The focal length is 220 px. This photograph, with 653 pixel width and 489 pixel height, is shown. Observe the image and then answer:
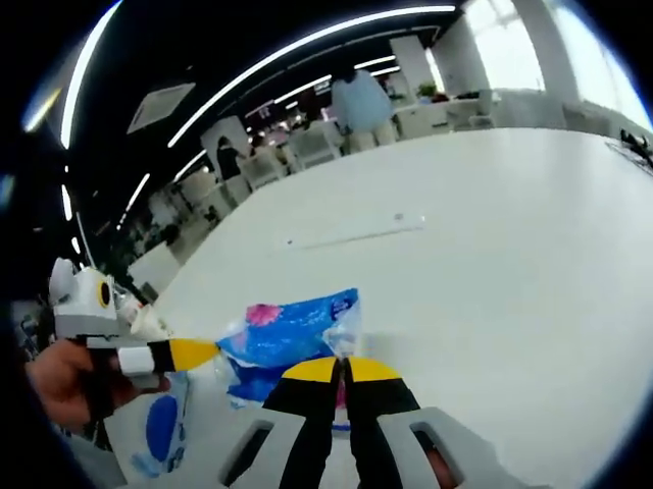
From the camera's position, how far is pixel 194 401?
183 mm

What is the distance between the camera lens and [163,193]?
135.38 inches

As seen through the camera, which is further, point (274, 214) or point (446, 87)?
point (446, 87)

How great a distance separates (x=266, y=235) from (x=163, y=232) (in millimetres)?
4638

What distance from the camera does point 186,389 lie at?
0.626ft

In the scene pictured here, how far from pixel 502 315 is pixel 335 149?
2439mm

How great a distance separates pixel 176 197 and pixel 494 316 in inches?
202.26

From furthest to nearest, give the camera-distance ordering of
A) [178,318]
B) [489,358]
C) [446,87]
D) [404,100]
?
[404,100]
[446,87]
[178,318]
[489,358]

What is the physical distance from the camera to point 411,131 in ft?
7.754

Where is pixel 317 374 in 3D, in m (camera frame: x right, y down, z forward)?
(-0.008, 0.052, 0.083)

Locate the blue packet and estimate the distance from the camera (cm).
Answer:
(291,328), 15.8 cm

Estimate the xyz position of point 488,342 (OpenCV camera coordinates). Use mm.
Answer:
(124, 72, 134)

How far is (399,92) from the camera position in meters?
3.340

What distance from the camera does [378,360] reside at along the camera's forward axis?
0.168 m

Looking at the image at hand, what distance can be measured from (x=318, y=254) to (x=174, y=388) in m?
0.304

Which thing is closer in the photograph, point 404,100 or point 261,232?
point 261,232

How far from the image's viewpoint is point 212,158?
3.566m

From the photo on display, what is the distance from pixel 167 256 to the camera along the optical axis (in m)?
1.485
